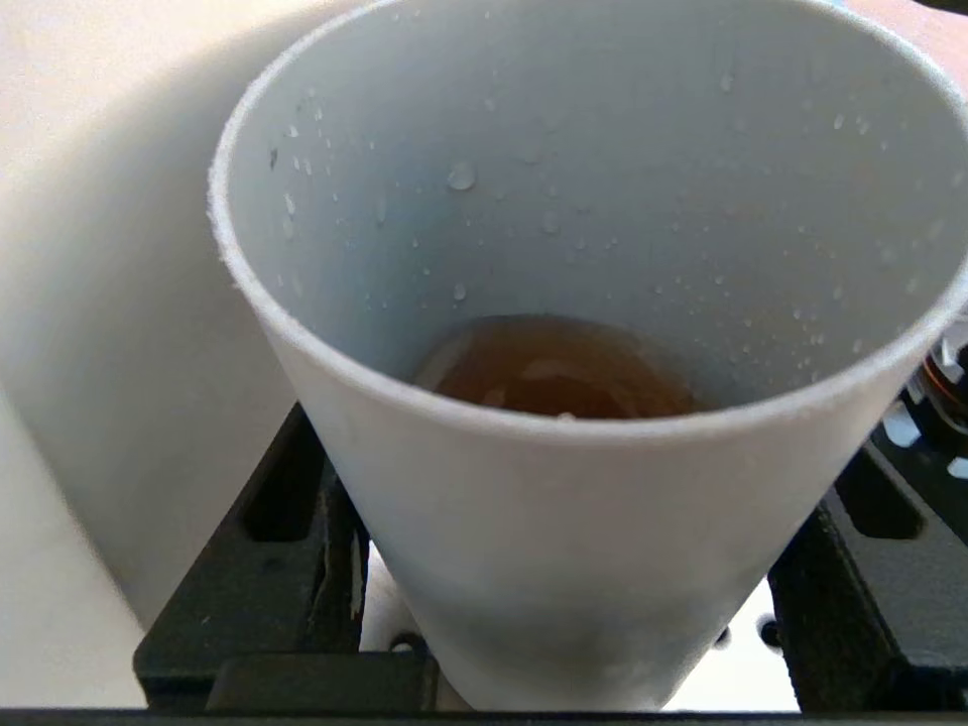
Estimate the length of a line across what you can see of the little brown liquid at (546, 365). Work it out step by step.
True size ≈ 4.8 cm
Edge pixels: (429, 354), (681, 379)
Size in pixels = √((681 − 429)² + (379 − 354)²) = 253 px
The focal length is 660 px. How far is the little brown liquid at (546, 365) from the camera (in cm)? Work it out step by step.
Distance = focal length × true size / size in pixels = 660 × 4.8 / 253 = 12.5 cm
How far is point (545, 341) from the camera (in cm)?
12.9
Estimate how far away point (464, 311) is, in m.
0.127
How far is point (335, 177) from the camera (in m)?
0.089
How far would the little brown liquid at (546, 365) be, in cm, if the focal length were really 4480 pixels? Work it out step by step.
Distance = focal length × true size / size in pixels = 4480 × 4.8 / 253 = 85.0 cm
